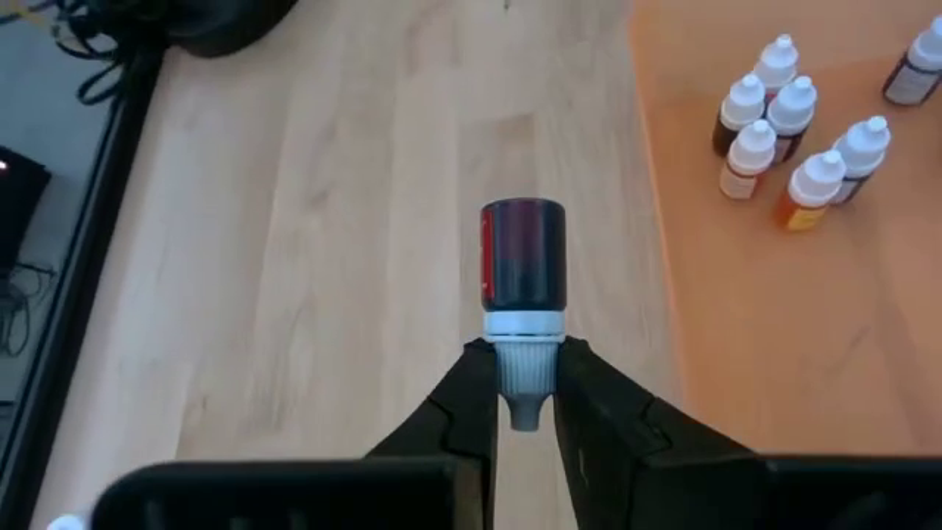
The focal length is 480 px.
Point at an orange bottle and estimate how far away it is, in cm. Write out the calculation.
Location: (816, 178)
Edge pixels: (790, 177), (828, 201)
Size in the image = √((828 − 790)² + (201 − 177)²) = 45 px
Real size ≈ 1.7 cm
Distance from the camera = focal length × real size / size in the image = 480 × 1.7 / 45 = 18.1 cm
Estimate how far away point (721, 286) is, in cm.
22.3
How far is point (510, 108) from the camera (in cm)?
29.7
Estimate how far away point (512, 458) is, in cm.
22.6
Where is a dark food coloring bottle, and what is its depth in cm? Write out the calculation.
Location: (861, 146)
Edge pixels: (836, 142), (874, 173)
Size in the image = √((874 − 836)² + (173 − 142)²) = 49 px
Real size ≈ 1.9 cm
Distance from the camera = focal length × real size / size in the image = 480 × 1.9 / 49 = 18.6 cm
